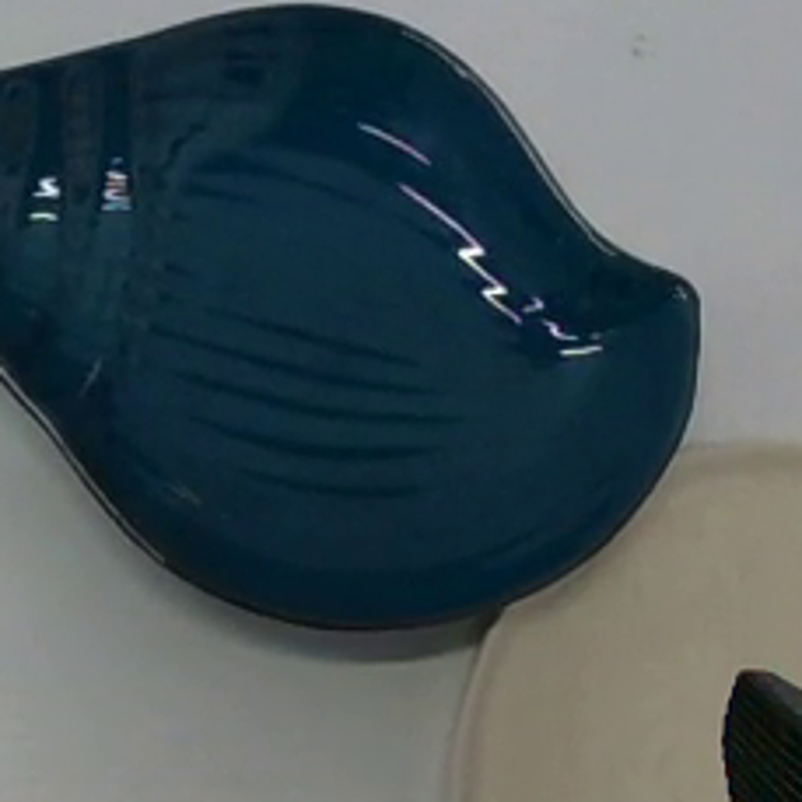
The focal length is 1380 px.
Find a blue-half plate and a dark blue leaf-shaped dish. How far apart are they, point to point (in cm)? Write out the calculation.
Blue-half plate: pixel (653, 789), depth ~ 34.8 cm
Dark blue leaf-shaped dish: pixel (288, 309), depth ~ 34.4 cm
Difference across the image ~ 15.2 cm
Depth difference = 34.8 - 34.4 = 0.4 cm
Distance = sqrt(difference across the image**2 + depth difference**2) = sqrt(15.2**2 + 0.4**2) = 15.2 cm
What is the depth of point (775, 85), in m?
0.423
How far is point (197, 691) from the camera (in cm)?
32.4
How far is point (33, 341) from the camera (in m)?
0.316
